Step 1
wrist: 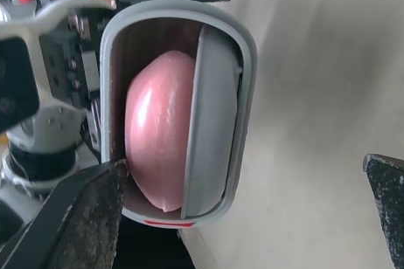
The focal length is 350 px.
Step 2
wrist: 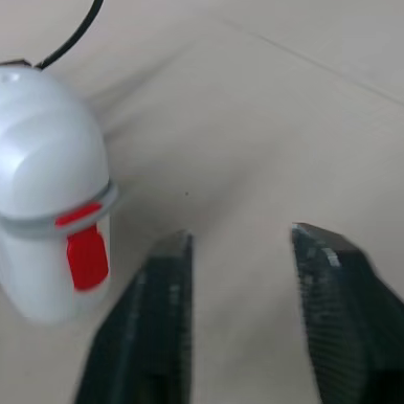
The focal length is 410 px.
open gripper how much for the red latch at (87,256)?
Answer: 1.4 cm
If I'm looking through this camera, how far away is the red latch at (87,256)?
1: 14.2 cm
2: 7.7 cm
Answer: 1
